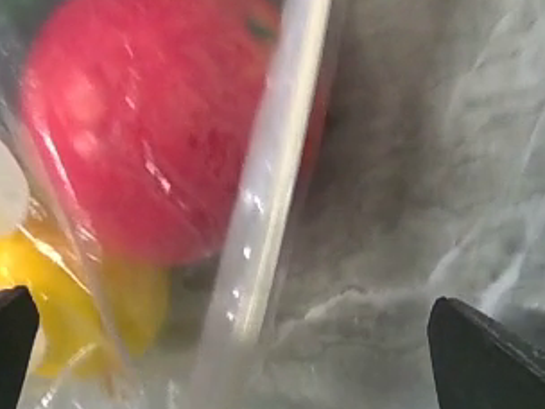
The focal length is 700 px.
Range to the spot at pixel column 468, row 149? Reply in plain English.
Relative to the camera, the spot at pixel column 468, row 149 sits at a depth of 17.3 centimetres.
What's the range from the camera to the spot at pixel column 357, row 286? Reply in plain English.
The spot at pixel column 357, row 286 lies at roughly 19.0 centimetres from the camera.
I'd like the distance from the camera to the spot at pixel column 95, row 208. Reply in plain English.
Seen from the camera, the spot at pixel column 95, row 208 lies at a depth of 17.0 centimetres.
Depth to the spot at pixel column 214, row 176, please. Reply in plain English.
From the viewpoint of this photo, the spot at pixel column 214, row 176 is 16.6 centimetres away.
Tell me how far into the scene the spot at pixel column 117, row 171 sits, measured from the camera. Reply in plain English.
The image puts the spot at pixel column 117, row 171 at a depth of 16.4 centimetres.
